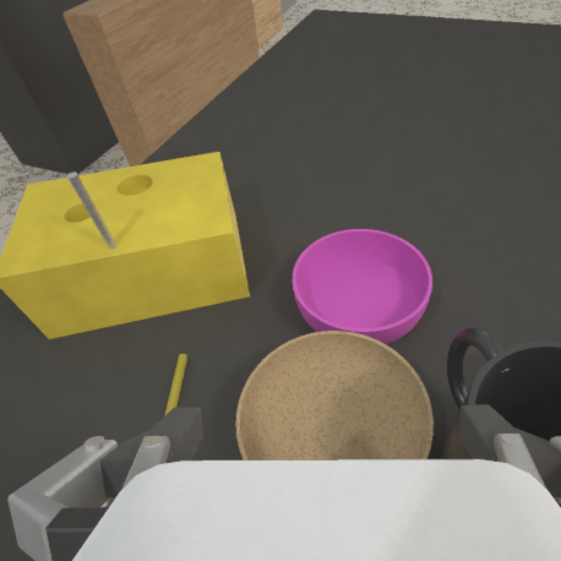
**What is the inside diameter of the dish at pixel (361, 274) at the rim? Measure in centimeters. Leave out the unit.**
11

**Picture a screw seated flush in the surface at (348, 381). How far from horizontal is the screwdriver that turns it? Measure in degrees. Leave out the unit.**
59

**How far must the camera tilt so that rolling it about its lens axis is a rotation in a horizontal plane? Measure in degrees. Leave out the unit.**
43

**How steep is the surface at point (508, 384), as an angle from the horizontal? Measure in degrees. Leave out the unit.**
90

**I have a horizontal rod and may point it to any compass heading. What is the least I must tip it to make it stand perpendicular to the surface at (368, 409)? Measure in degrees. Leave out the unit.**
89

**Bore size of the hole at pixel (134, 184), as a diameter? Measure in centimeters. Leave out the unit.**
3

